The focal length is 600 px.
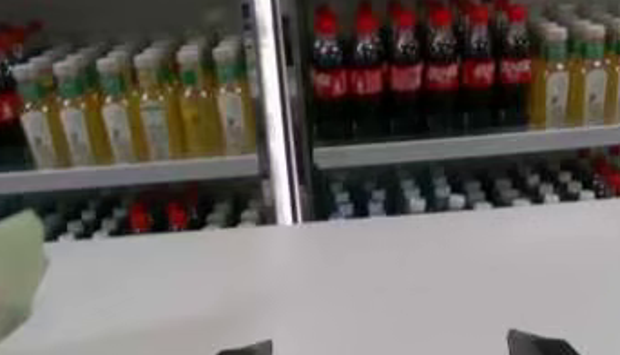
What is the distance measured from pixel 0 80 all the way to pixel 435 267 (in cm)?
97.1

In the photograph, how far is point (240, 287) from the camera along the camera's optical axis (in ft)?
1.722

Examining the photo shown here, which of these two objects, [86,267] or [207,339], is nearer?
[207,339]

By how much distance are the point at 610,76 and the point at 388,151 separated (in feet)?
1.505

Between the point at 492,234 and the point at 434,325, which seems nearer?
the point at 434,325

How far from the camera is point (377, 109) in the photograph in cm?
116.3

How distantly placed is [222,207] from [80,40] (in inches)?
20.62

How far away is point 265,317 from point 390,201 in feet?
2.854

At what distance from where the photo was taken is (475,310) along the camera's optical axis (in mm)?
451

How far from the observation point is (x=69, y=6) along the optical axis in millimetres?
1445

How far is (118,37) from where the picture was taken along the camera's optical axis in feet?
4.789

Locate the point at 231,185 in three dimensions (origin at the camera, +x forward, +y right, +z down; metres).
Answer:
(1.414, -0.178, 0.021)

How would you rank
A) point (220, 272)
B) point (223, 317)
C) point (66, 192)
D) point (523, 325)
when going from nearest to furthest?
point (523, 325) < point (223, 317) < point (220, 272) < point (66, 192)

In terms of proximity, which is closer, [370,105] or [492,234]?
[492,234]

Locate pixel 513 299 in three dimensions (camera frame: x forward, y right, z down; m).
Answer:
(0.460, 0.165, 0.099)

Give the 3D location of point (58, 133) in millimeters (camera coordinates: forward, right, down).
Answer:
(1193, -471, -81)

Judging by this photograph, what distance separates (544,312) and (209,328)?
26.1 cm

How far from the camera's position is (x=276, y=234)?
622 millimetres

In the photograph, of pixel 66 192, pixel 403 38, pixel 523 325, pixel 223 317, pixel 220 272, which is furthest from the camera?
pixel 66 192

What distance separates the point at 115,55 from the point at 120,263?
70.2 centimetres

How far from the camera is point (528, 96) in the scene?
115.2cm

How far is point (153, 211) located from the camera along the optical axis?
129.4cm

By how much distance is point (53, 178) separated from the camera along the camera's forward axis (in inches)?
46.39
